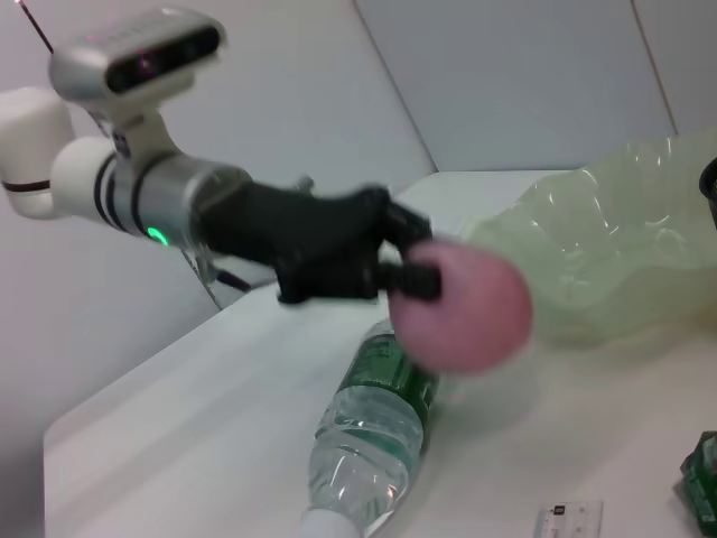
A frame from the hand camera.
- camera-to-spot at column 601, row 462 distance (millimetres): 341
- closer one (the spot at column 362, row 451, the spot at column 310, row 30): spot at column 362, row 451
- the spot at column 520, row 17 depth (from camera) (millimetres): 650
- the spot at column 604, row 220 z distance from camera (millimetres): 531
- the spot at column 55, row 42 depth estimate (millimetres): 786
